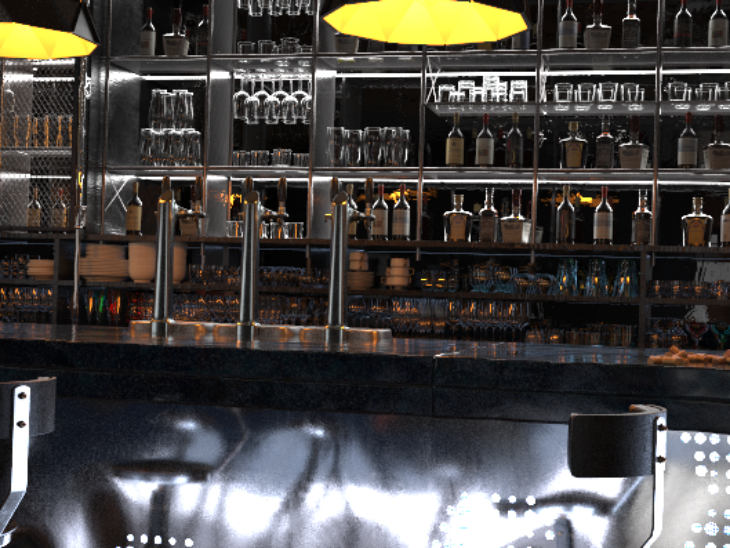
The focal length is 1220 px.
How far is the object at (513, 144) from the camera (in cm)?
606.6
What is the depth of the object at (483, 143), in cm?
612.8
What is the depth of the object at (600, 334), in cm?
586.3
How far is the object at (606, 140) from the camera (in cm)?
596.1
